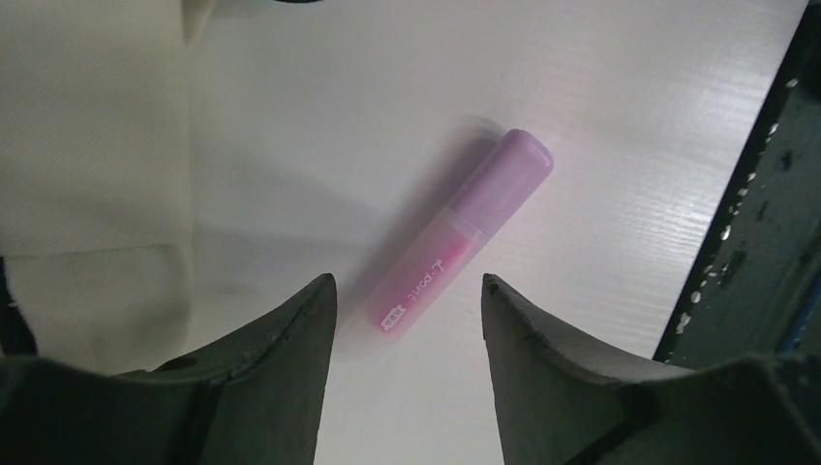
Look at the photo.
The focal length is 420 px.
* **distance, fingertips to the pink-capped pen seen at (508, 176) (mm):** 57
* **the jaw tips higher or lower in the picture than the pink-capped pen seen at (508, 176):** lower
